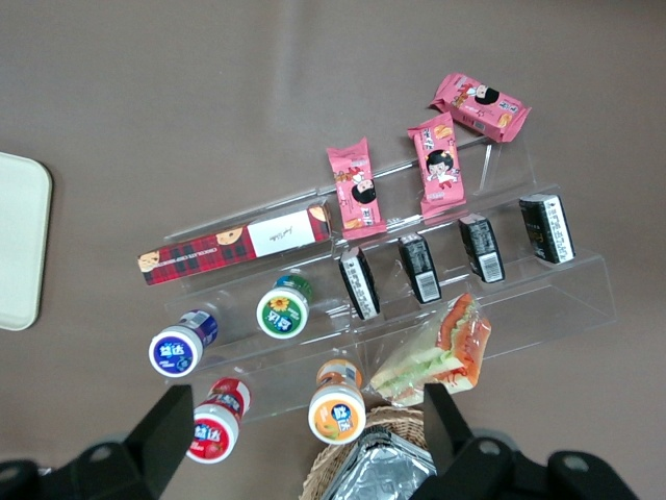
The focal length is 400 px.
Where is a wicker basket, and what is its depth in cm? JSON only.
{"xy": [403, 422], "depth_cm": 57.7}
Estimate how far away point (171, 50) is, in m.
0.555
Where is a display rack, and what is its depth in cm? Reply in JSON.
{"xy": [544, 301], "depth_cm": 59.2}
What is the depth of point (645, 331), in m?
0.594
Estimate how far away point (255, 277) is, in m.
0.576
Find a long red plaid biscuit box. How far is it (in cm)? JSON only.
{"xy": [302, 226], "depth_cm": 47.4}
